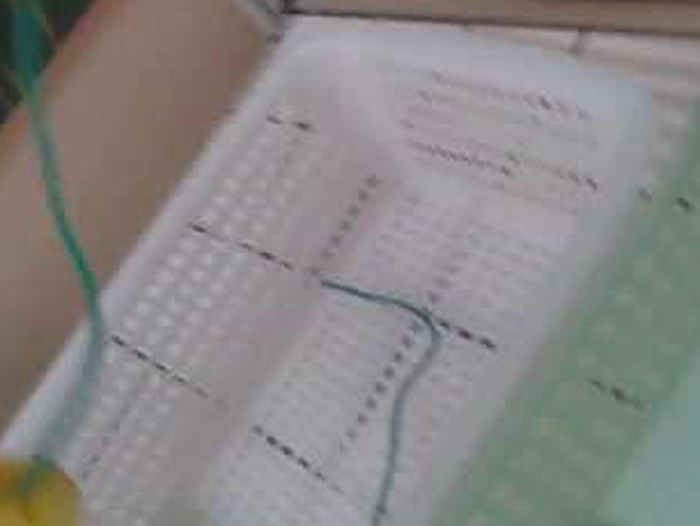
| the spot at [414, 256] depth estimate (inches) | 20.5 |
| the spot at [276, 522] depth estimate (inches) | 19.1 |
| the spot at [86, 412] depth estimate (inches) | 19.9 |
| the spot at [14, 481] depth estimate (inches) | 9.7 |
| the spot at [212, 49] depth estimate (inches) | 32.1 |
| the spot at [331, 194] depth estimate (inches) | 21.7 |
